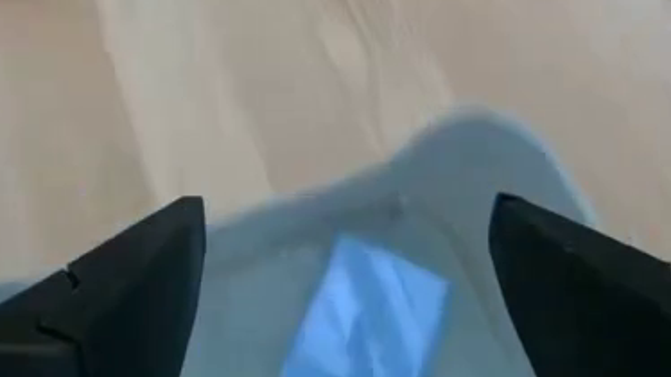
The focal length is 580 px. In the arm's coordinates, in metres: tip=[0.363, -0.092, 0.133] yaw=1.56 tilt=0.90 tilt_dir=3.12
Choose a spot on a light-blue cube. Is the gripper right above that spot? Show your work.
Light-blue cube: pixel (363, 334)
Going straight down, the gripper lands at: (318, 324)
Gap right in the image ~ 0.015 m
Gap up in the image ~ -0.002 m
Image right, in the arm's axes = (cos(yaw), sin(yaw)) = (cos(1.56), sin(1.56)) = (0.011, 1.000)
Image up, in the arm's axes = (-sin(yaw), cos(yaw)) = (-1.000, 0.011)
Move = gap right * image right + gap up * image up = 0.015 * (0.011, 1.000) + (-0.002) * (-1.000, 0.011) = (0.002, 0.015) m
New position = tip + move = (0.363, -0.092) + (0.002, 0.015) = (0.365, -0.077) m
Length of the move = sqrt(0.002**2 + 0.015**2) = 0.015 m
Lined up (within 0.02 m)? 0.015 < 0.02, so yes
